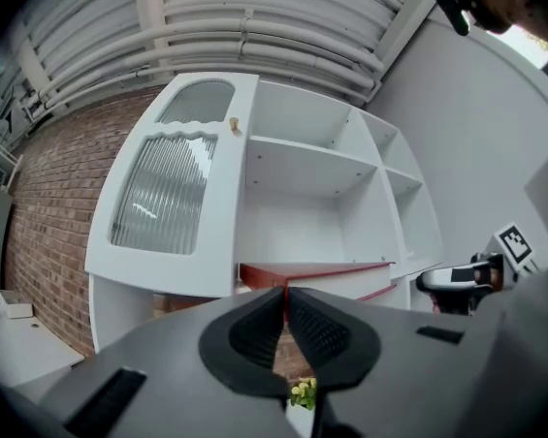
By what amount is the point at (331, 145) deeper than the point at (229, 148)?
15.2 inches
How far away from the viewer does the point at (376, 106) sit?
37.7 inches
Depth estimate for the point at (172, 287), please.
7.3 inches
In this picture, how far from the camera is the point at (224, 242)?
8.6 inches
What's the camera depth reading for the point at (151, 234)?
8.2 inches
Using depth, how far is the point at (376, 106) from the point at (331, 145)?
39.1 inches
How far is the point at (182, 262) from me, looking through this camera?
7.8 inches
